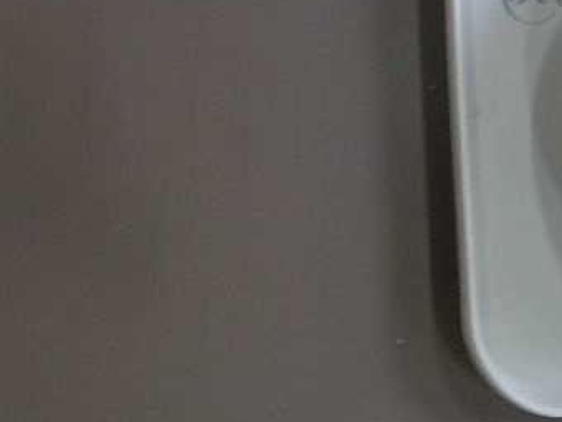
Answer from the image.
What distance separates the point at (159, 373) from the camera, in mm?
277 mm
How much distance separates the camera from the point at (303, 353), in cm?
28.6 cm
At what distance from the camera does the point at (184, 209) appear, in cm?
28.5 cm
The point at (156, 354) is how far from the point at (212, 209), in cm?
5.6 cm
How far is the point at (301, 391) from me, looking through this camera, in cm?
28.4 cm
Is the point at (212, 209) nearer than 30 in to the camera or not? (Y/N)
Y
